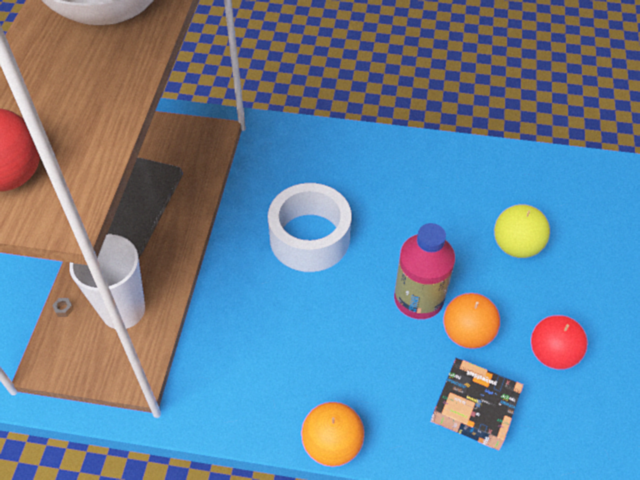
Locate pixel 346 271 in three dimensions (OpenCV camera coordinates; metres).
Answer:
(0.033, 0.039, 0.964)

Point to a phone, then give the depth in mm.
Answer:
[144,201], 998 mm

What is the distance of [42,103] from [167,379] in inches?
13.42

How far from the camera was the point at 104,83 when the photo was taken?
0.715 metres

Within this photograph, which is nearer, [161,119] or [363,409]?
[363,409]

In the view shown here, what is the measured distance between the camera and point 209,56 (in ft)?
8.167

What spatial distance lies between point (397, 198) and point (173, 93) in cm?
152.1

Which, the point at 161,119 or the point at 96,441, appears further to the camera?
the point at 161,119

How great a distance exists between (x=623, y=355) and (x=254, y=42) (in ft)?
6.195

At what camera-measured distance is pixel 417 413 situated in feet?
2.812

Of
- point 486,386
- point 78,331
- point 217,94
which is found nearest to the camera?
point 486,386

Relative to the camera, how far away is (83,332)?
2.946 ft

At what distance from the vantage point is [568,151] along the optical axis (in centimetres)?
107.9

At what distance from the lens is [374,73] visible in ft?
8.021

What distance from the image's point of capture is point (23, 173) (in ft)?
2.015

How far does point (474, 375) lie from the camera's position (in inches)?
33.46

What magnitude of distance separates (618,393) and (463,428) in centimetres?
18.7

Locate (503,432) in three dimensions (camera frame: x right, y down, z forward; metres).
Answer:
(0.191, 0.200, 0.812)

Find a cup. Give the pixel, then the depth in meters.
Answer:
(115,270), 0.893 meters
